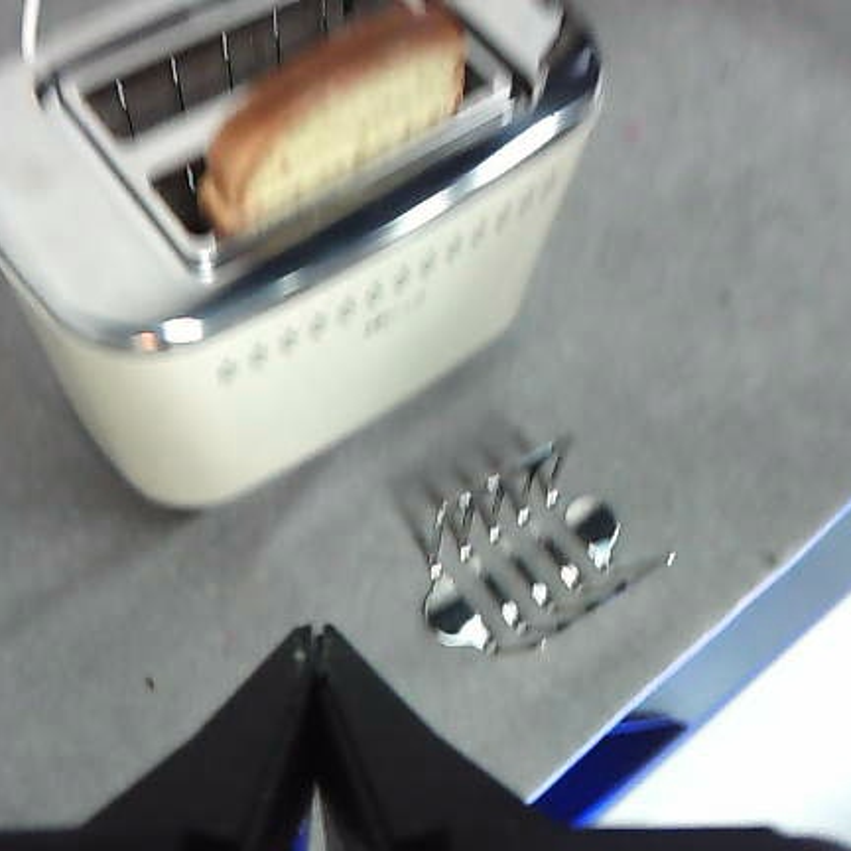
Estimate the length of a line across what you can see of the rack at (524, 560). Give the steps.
Physical size ~ 11.7 cm
Opposite edges: (421, 615), (603, 500)
Apparent size = sqrt((603 - 421)**2 + (615 - 500)**2) = 215 px
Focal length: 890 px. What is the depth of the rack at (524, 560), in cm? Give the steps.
Depth = focal length * physical size / apparent size = 890 * 11.7 / 215 = 48.4 cm
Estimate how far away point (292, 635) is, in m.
0.132
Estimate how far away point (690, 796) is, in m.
0.420
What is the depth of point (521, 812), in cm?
8.1
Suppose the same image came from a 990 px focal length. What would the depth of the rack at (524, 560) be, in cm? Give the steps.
Depth = focal length * physical size / apparent size = 990 * 11.7 / 215 = 53.9 cm
